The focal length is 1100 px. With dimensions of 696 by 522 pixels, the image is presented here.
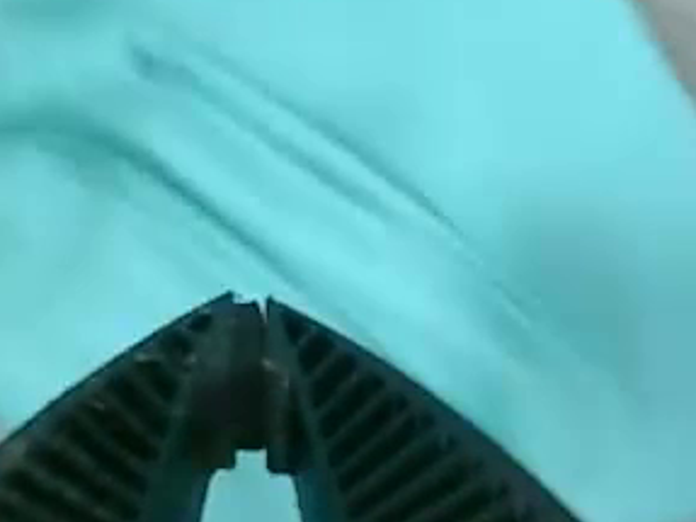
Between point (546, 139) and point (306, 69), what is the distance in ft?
0.143

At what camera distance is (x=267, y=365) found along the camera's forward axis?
0.402ft

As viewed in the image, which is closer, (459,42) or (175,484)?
(175,484)

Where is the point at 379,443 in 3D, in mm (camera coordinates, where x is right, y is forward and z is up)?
(3, 106, -17)

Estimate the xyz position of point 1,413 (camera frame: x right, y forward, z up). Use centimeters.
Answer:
(-6.1, 19.6, -2.7)

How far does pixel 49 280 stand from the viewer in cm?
19.1

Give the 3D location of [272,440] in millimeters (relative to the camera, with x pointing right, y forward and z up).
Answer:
(-8, 121, -19)

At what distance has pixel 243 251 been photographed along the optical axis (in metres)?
0.191

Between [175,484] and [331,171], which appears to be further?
[331,171]

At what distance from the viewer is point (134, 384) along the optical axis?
0.114m

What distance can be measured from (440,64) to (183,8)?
0.044m

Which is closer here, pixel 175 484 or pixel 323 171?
pixel 175 484

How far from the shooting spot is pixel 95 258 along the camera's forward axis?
0.191m

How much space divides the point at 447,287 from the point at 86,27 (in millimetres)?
77

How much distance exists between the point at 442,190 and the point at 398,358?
32 millimetres

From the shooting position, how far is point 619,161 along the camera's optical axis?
7.59 inches

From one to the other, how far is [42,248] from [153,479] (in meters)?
0.098

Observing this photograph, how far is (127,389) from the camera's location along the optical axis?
0.373 ft

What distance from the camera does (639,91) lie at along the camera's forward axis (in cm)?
18.9

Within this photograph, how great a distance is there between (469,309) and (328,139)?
0.040m

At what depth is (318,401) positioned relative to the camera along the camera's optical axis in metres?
0.116
